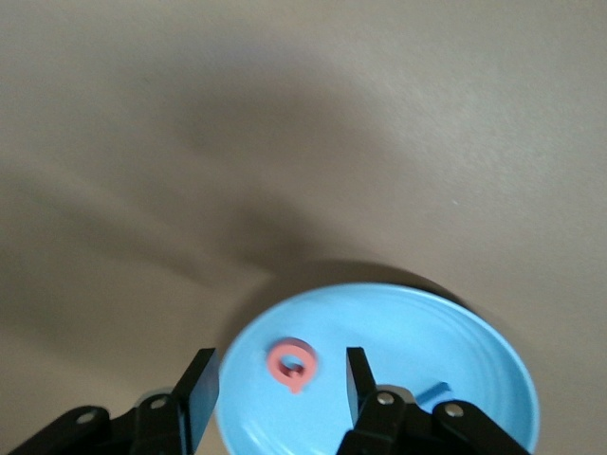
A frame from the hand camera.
Q: What is the projected distance from the fingertips to the blue plate at column 474, row 361 along the approach direction?
a: 59 mm b: 28 mm c: 14 mm d: 7 mm
A: a: 59 mm
Q: Please report the left/right offset of the blue plate at column 474, row 361 from the gripper.
a: 116 mm left b: 116 mm right
A: b: 116 mm right
